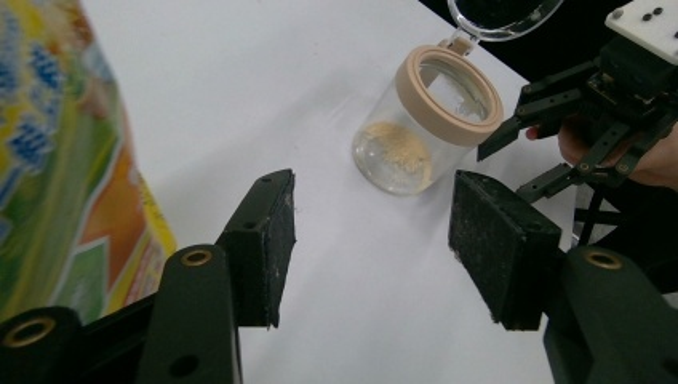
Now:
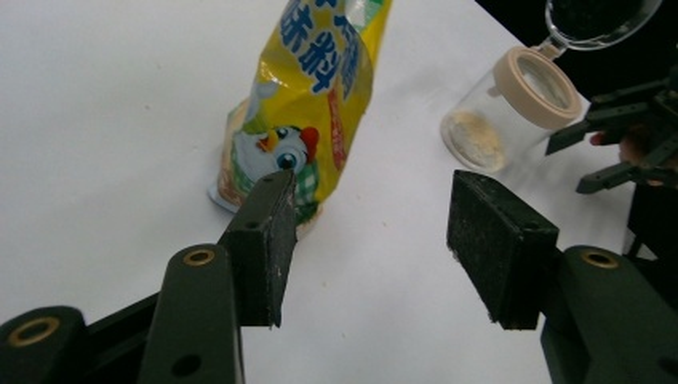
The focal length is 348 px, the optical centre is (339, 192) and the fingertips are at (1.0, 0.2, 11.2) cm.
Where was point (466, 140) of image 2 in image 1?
[382, 158]
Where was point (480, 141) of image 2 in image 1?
[401, 156]
